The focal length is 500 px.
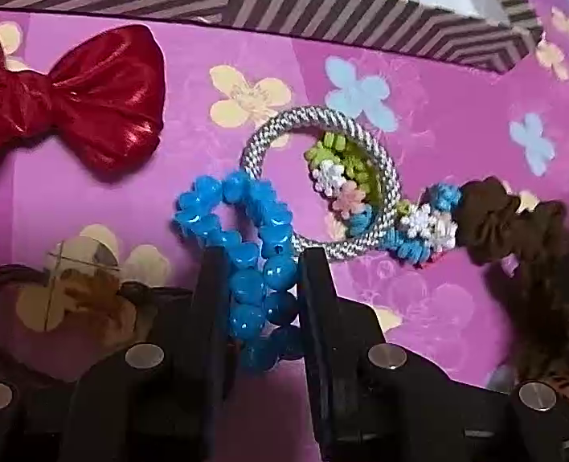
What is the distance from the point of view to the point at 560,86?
11.51 inches

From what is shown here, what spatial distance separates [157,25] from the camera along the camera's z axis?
0.613 ft

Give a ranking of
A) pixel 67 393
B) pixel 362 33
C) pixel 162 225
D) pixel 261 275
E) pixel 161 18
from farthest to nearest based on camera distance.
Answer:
pixel 362 33, pixel 161 18, pixel 162 225, pixel 261 275, pixel 67 393

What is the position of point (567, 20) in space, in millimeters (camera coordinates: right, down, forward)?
(247, -168, 346)

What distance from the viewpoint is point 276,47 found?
207 millimetres

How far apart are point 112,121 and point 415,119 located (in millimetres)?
140

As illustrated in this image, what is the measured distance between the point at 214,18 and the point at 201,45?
0.013 meters

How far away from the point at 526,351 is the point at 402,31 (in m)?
0.157

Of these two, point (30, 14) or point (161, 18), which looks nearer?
point (30, 14)

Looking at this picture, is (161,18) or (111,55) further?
(161,18)

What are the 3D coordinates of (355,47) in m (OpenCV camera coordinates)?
(0.035, -0.088, 0.226)

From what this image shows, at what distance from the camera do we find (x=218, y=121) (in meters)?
0.182

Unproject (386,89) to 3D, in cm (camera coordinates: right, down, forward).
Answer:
(4.9, -6.5, 22.2)

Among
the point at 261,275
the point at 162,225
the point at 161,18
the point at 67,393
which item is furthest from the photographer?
the point at 161,18

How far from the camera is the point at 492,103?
0.251 metres

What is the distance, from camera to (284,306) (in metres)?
0.124

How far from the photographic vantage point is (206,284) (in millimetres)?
104

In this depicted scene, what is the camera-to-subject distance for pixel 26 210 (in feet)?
0.470

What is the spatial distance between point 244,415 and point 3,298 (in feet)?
0.266

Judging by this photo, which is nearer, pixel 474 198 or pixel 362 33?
pixel 474 198

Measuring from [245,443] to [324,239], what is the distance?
77 millimetres

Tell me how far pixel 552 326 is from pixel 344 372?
15.0cm

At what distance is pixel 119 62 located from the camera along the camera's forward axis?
160 millimetres
